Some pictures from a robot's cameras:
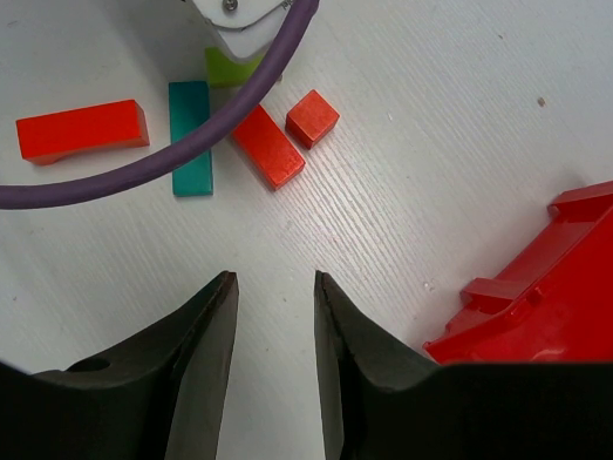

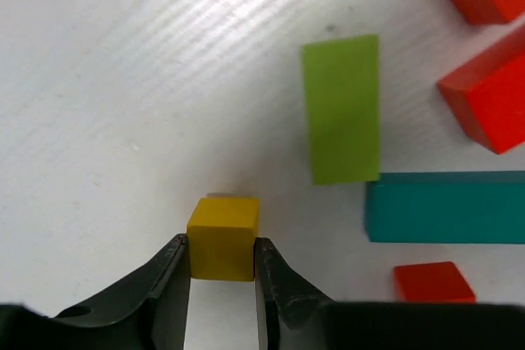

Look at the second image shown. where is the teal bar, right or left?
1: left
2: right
2
